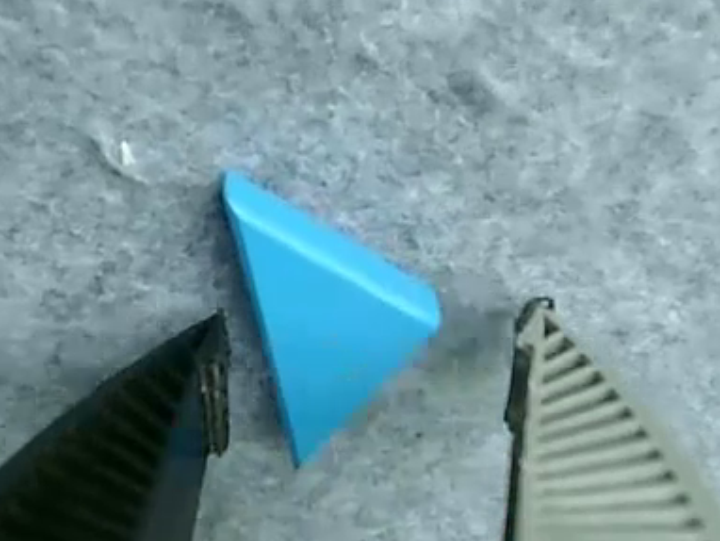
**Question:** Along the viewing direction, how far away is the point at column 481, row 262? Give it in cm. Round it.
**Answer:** That's 12 cm.

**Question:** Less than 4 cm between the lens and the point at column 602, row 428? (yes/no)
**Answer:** No

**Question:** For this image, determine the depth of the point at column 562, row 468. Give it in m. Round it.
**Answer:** 0.09 m.

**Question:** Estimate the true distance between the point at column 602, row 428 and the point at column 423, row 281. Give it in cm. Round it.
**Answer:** The distance is about 3 cm.

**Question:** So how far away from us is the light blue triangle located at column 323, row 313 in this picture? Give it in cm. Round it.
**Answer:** 11 cm from the camera.

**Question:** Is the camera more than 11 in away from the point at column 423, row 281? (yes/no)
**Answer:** No

